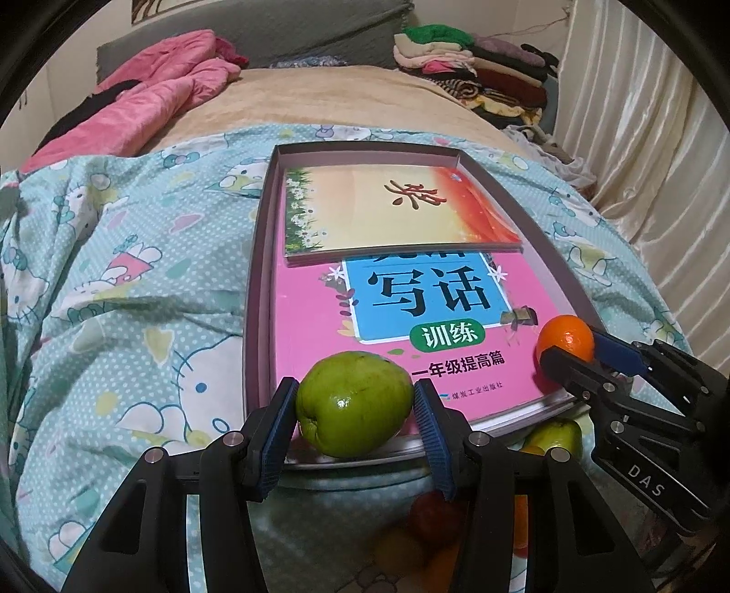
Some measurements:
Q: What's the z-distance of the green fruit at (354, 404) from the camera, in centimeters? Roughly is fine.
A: 9 cm
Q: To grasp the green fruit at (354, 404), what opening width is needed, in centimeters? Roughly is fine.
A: 4 cm
